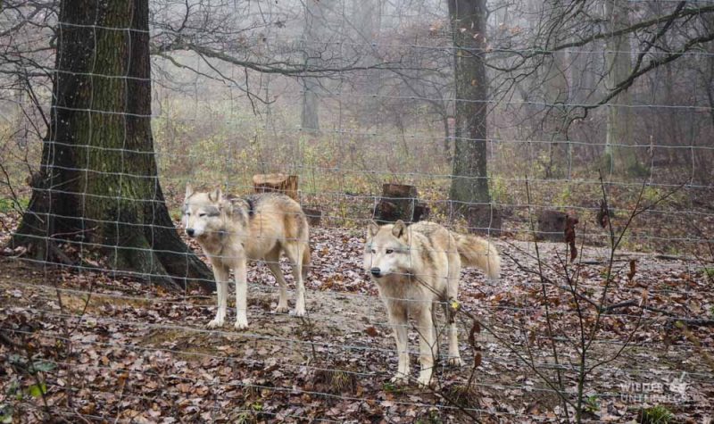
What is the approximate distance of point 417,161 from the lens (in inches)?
559

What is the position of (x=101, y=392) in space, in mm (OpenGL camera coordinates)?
(-2034, -1434, -4652)

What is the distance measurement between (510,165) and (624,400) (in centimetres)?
889

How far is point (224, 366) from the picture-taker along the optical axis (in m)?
5.16

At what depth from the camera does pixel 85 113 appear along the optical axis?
20.9ft

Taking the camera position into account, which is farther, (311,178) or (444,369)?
(311,178)

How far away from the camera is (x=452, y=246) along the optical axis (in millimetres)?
5750

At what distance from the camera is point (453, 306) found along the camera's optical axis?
10.5 ft

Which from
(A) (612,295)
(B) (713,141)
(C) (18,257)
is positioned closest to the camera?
(C) (18,257)

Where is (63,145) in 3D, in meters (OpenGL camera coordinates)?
(-3.27, 0.74, -6.52)

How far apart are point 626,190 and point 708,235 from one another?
451 cm

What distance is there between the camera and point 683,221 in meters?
14.0

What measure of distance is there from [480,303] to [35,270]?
16.9 ft

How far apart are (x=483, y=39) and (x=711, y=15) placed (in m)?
4.30

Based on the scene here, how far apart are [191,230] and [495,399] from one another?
3.27 m

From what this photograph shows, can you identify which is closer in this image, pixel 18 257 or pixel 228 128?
pixel 18 257

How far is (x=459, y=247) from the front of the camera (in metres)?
5.85

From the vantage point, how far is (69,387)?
3.51m

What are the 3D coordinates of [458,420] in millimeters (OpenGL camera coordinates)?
(801, -1651, -4625)

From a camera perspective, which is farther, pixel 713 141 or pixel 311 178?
pixel 713 141

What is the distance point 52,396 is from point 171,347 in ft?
3.50

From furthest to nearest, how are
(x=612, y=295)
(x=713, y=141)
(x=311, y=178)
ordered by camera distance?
(x=713, y=141), (x=311, y=178), (x=612, y=295)

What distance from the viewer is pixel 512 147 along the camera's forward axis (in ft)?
47.4
